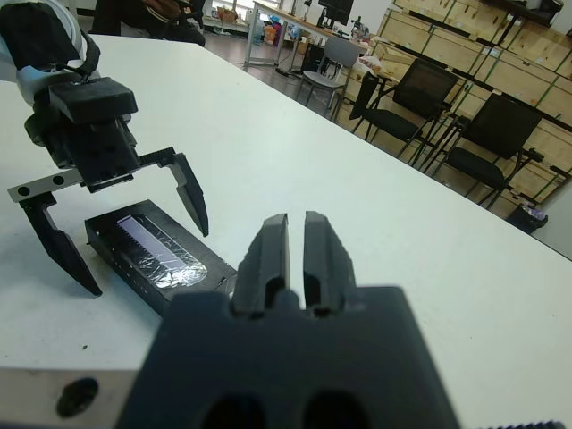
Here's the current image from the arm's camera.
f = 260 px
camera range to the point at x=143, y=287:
7 in
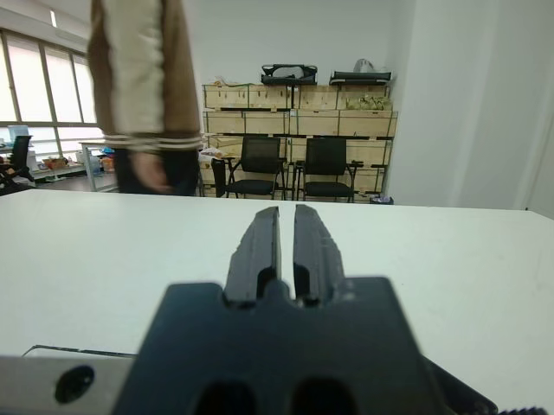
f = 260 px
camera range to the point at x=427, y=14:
82 in
